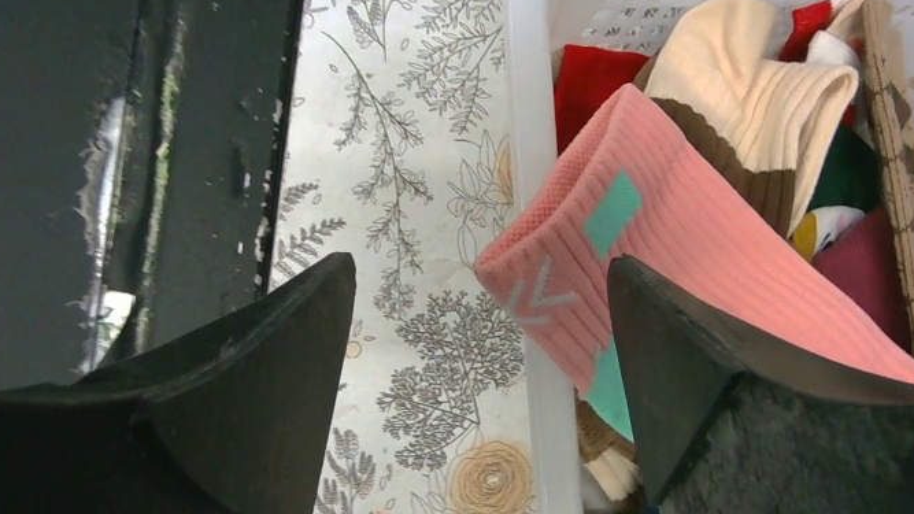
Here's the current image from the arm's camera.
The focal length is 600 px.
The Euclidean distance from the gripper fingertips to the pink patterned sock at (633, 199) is 0.050 metres.
